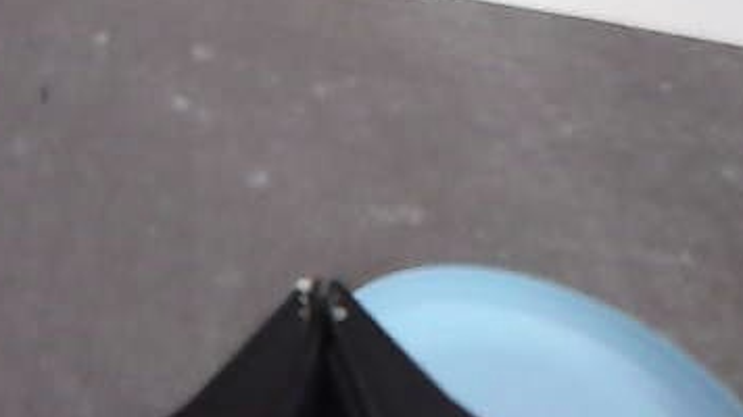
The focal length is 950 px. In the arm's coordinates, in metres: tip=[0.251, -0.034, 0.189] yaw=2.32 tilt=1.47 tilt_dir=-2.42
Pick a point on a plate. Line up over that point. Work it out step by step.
Plate: pixel (556, 382)
Spot straight below the gripper: below the picture
Gap right in the picture ≈ 0.155 m
Gap up in the picture ≈ 0.222 m
Picture right, in the arm's axes = (cos(yaw), sin(yaw)) = (cos(2.32), sin(2.32)) = (-0.681, 0.732)
Picture up, in the arm's axes = (-sin(yaw), cos(yaw)) = (-0.732, -0.681)
Move = gap right · picture right + gap up · picture up = 0.155 · (-0.681, 0.732) + 0.222 · (-0.732, -0.681) = (-0.268, -0.038) m
Goal = tip + move = (0.251, -0.034) + (-0.268, -0.038) = (-0.017, -0.072) m
Distance to move = √((-0.268)² + (-0.038)²) = 0.271 m
Lined up already (within 0.02 m)? 0.271 ≥ 0.02, so no
